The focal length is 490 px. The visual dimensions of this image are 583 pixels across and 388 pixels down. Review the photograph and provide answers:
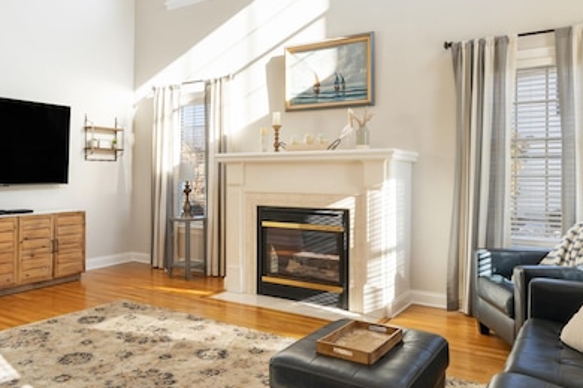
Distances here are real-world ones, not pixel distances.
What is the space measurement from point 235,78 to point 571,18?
3.38 meters

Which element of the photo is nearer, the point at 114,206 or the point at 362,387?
the point at 362,387

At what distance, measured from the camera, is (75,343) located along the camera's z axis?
11.2ft

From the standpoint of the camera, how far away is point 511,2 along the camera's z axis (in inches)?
168

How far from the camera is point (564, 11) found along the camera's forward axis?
4.09m

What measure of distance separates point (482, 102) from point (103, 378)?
11.9 feet

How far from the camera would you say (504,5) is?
430 centimetres

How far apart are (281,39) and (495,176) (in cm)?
267

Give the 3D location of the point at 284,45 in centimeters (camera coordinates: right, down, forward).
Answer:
(-8, -166, 536)

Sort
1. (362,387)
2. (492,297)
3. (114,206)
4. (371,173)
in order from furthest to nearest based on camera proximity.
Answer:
(114,206) > (371,173) > (492,297) > (362,387)

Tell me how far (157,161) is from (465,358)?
14.3 feet

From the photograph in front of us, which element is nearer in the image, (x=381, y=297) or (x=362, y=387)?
(x=362, y=387)

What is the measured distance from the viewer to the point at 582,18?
4029mm

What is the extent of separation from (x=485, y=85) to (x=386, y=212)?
54.6 inches

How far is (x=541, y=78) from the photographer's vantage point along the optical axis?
424cm

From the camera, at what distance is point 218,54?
587cm

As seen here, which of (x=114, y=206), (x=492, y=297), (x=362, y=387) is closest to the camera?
(x=362, y=387)

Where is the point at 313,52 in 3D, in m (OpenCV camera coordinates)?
(0.22, -1.50, 5.14)

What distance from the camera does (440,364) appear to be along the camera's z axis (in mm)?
2217

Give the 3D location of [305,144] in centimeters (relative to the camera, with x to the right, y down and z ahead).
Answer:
(13, -50, 484)

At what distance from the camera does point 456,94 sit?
4.45 metres

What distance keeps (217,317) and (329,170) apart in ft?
5.32
